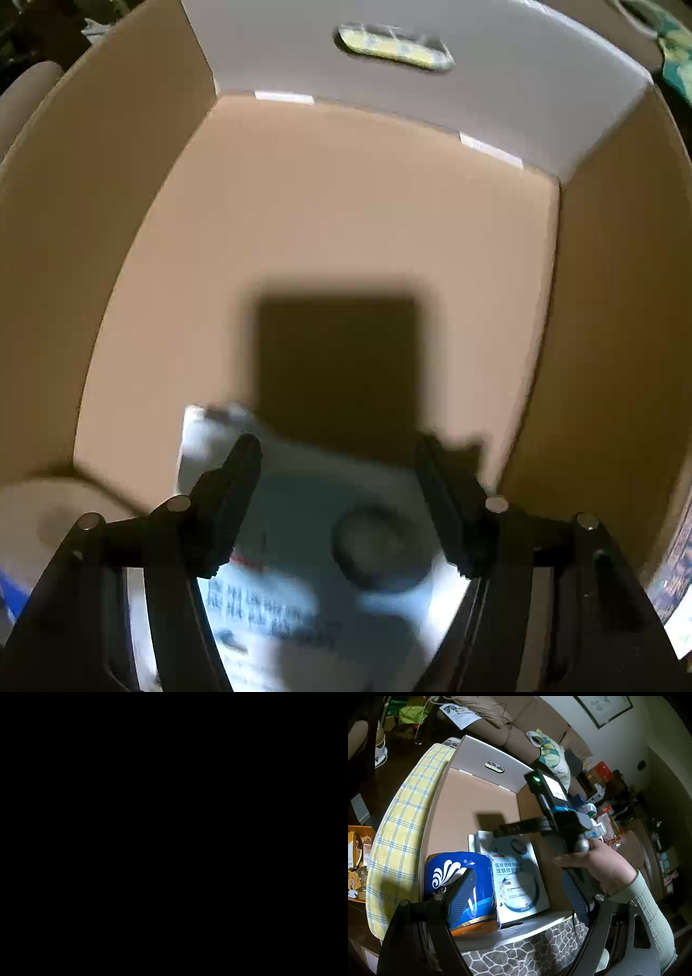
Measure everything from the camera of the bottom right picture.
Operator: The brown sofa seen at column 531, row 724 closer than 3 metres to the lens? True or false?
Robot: true
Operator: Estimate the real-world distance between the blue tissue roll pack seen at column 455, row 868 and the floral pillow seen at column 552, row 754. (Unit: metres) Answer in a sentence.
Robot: The blue tissue roll pack seen at column 455, row 868 and the floral pillow seen at column 552, row 754 are 1.134 metres apart.
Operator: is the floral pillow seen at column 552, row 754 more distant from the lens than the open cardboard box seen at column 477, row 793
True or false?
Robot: true
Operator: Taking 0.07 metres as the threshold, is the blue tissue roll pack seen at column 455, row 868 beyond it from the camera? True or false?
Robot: true
